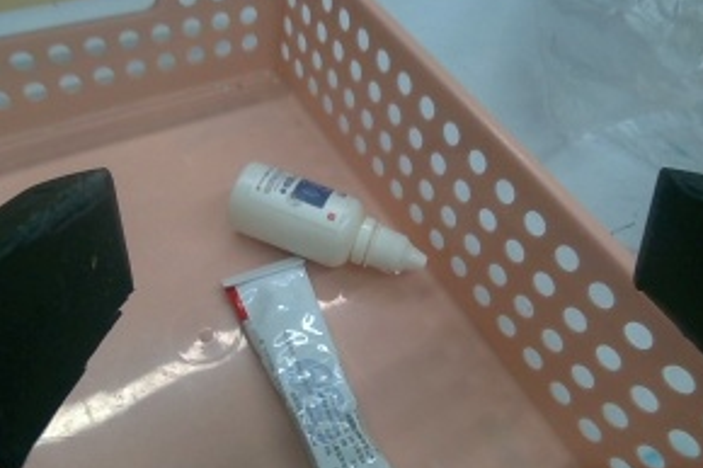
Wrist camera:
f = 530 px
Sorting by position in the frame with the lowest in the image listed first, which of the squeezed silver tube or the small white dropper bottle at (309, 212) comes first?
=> The squeezed silver tube
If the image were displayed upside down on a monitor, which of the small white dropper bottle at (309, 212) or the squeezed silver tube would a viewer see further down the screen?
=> The small white dropper bottle
